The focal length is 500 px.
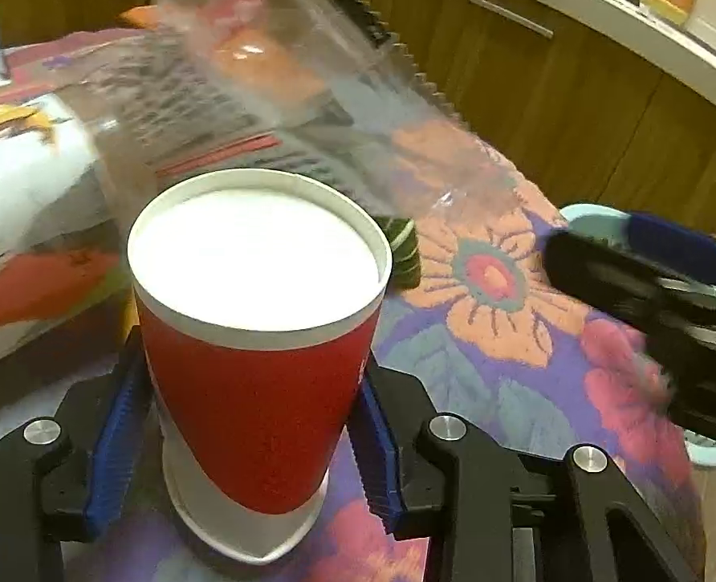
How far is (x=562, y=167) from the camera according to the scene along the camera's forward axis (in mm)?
756

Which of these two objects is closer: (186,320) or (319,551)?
(186,320)

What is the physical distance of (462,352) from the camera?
0.672ft

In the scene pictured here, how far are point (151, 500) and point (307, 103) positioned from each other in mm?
122

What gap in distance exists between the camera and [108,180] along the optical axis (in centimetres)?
11.6

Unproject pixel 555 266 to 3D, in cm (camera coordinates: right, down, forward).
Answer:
(6.3, -0.5, 14.7)

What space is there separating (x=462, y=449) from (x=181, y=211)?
0.07m

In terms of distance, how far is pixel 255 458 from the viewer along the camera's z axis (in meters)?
0.10

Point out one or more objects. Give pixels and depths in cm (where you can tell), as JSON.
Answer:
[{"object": "clear wrapper", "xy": [295, 36]}, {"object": "red cup", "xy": [258, 347], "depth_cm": 7.8}]

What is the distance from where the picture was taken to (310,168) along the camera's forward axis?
0.389 feet

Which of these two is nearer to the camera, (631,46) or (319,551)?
(319,551)

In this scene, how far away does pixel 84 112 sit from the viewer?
4.52 inches

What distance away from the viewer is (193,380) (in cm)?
8.5

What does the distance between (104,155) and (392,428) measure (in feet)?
0.32

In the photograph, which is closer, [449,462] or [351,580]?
[449,462]

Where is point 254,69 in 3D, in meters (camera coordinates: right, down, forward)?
(-0.021, -0.048, 0.097)

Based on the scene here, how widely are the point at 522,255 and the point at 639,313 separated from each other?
0.14 m

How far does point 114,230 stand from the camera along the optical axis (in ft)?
0.41
